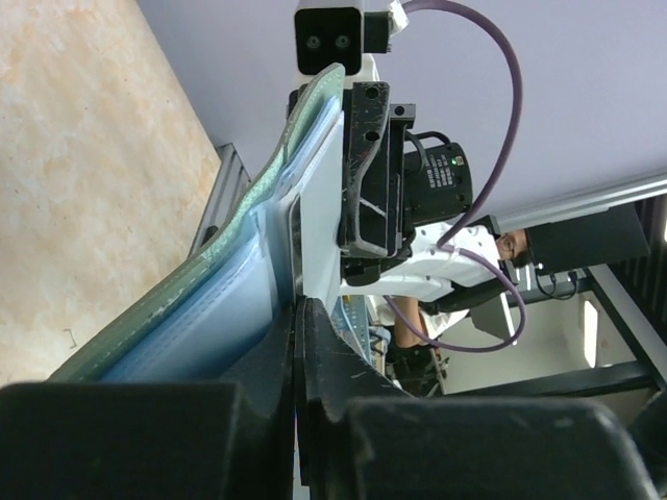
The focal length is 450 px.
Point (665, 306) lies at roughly 3.883 m from the camera.
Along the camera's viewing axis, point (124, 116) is 0.454 m out.
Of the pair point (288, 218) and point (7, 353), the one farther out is point (7, 353).
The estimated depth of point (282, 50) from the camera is 0.645 m.
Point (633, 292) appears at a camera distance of 4.190 m.
